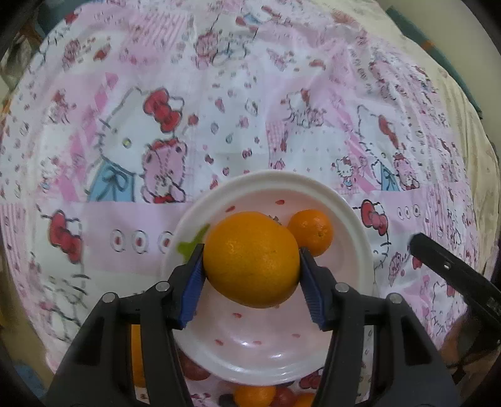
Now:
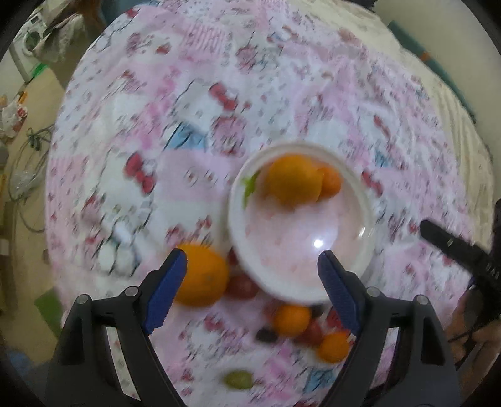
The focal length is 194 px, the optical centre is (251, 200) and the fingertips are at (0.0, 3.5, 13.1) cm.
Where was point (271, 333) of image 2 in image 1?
[233, 401]
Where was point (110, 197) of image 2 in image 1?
[44, 266]
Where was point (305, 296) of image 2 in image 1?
[270, 376]
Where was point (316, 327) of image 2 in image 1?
[285, 394]
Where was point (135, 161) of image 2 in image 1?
[58, 221]
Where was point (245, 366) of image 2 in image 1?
out of view
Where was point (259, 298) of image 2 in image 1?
[213, 378]
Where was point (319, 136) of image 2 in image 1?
[305, 152]
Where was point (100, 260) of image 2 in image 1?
[54, 327]
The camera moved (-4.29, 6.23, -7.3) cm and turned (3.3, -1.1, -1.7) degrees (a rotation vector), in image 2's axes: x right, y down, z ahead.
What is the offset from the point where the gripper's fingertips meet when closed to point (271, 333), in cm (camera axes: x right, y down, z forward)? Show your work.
Same point in image 1: (233, 401)
Lens distortion: too large to triangulate
Depth by eye ~ 18.2 cm
Right of the camera ~ 2.3 cm
Down from the camera ~ 15.1 cm
From the fingertips = (right, down, depth) - fingertips = (2.3, 15.1, 18.2) - (0.0, 3.5, 13.1) = (2.3, 11.6, 5.1) cm
Between the fingers? no
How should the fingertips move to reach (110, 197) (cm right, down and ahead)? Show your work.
Same point in image 1: (44, 266)
Lens distortion: too large to triangulate
Depth by eye ~ 16.0 cm
Right of the camera ~ -14.5 cm
Down from the camera ~ -0.4 cm
From the fingertips = (right, down, depth) - fingertips = (-14.5, -0.4, 16.0) - (0.0, 3.5, 13.1) = (-14.5, -3.9, 2.9) cm
Between the fingers? no
